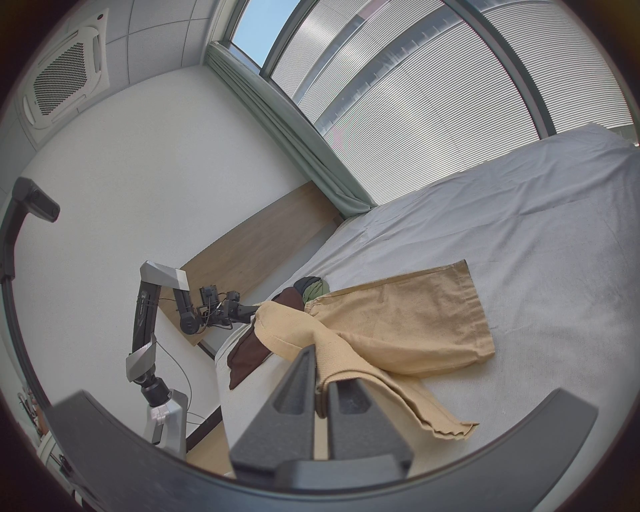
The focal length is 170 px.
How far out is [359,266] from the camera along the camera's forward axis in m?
0.636

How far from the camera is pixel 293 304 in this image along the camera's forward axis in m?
0.644

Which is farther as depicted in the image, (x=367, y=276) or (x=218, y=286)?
(x=218, y=286)

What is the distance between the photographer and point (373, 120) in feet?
3.106

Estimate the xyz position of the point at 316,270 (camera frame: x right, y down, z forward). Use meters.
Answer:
(-0.011, 0.065, 0.865)

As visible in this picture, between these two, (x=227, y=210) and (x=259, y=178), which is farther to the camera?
(x=259, y=178)

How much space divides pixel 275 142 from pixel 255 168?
14.91 inches

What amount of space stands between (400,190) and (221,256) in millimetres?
1312

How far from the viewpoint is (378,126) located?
3.147 feet

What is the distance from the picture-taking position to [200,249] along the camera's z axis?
37.54 inches

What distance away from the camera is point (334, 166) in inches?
49.47

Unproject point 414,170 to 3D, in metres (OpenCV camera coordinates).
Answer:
(0.651, -0.589, 1.017)

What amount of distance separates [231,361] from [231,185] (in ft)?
3.683

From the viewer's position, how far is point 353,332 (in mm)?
361

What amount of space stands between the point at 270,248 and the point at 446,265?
3.417 feet

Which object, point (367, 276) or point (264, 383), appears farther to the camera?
point (367, 276)

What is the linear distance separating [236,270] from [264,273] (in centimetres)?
18.2

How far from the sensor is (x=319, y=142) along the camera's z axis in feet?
3.868

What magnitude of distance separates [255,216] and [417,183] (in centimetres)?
116.3

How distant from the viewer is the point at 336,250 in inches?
36.93

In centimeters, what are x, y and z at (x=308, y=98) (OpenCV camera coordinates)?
(-8.7, -127.0, 108.0)

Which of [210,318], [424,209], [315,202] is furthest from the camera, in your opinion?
[315,202]

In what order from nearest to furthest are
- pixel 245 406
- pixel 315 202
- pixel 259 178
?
pixel 245 406 < pixel 259 178 < pixel 315 202
